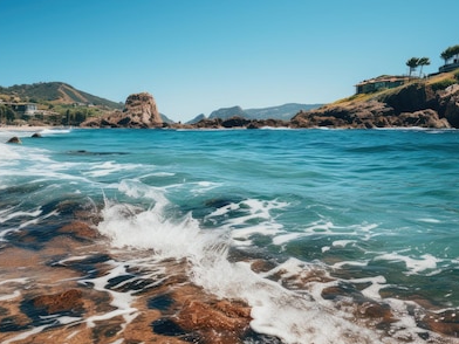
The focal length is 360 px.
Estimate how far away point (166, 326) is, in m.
3.750
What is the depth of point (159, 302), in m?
4.430
